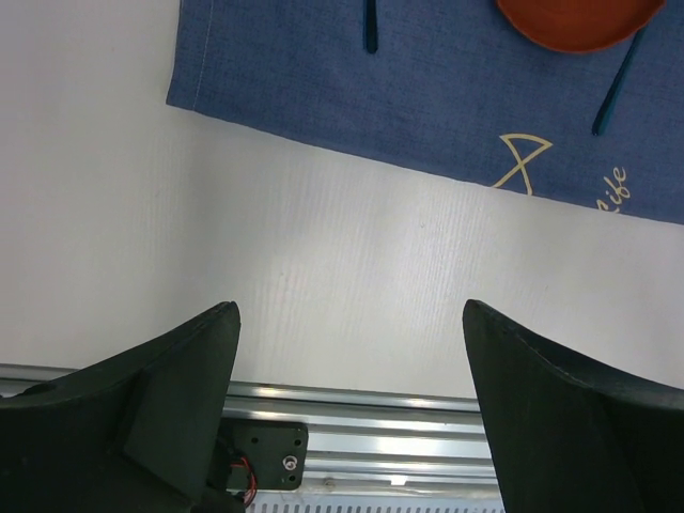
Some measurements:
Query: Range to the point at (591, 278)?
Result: 41cm
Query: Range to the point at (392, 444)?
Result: 42cm
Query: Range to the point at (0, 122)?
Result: 30cm
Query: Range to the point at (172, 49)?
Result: 31cm
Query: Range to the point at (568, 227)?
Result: 39cm
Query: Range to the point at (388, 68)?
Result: 33cm
